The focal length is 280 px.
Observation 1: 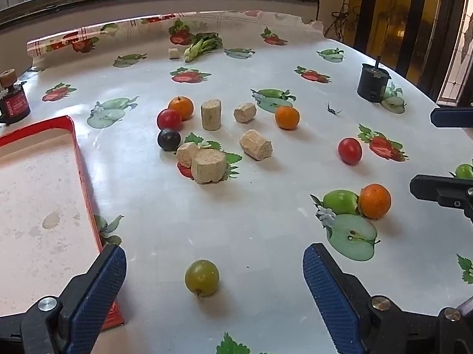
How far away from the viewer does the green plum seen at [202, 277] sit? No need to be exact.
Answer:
190mm
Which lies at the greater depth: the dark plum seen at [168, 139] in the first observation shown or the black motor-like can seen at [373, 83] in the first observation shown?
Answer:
the black motor-like can
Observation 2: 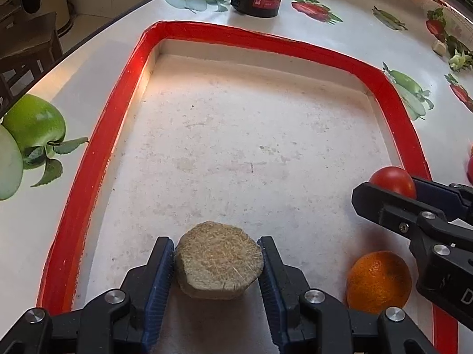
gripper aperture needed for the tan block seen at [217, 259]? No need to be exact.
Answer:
35mm
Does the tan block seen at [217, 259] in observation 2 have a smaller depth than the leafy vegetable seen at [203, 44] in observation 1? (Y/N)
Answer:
Y
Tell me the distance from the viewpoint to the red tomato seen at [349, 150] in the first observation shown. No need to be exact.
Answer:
310mm
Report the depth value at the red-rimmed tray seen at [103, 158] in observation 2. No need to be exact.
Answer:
132mm
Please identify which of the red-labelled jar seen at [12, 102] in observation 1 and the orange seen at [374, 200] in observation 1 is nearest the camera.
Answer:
the orange
